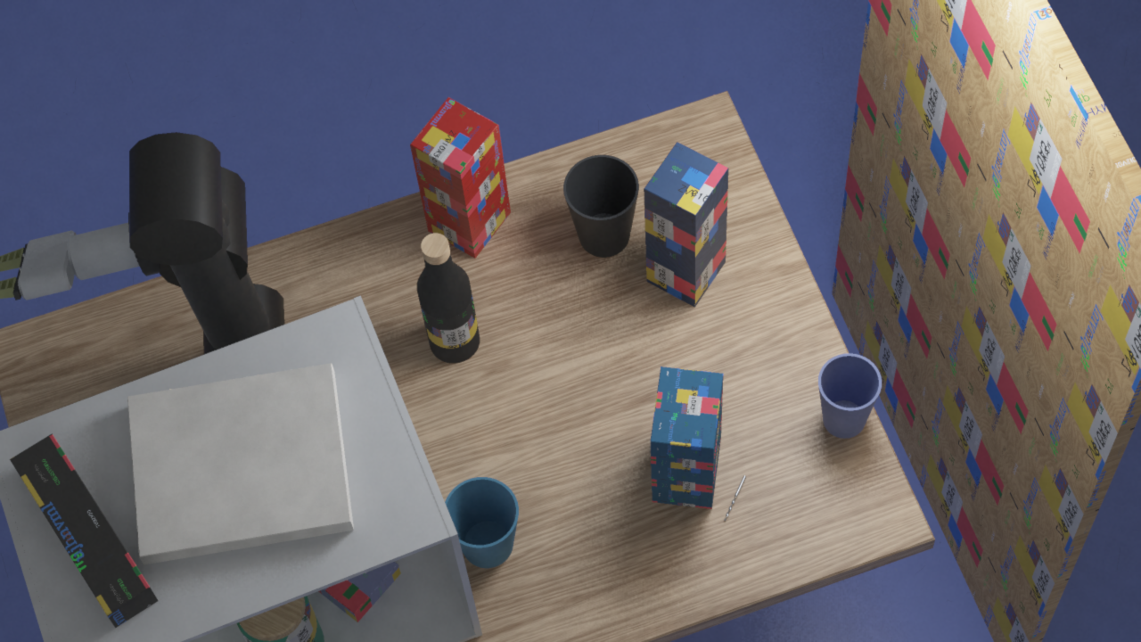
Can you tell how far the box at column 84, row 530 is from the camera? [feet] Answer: 7.1 ft
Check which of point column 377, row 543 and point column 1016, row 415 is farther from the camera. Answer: point column 1016, row 415
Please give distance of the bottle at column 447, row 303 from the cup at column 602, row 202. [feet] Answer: 0.9 ft
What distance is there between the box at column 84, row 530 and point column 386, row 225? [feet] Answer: 2.2 ft
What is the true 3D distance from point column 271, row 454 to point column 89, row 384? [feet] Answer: 1.6 ft
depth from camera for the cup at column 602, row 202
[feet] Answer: 8.7 ft
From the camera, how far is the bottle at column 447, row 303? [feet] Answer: 8.1 ft
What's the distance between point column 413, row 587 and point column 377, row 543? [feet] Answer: 1.0 ft
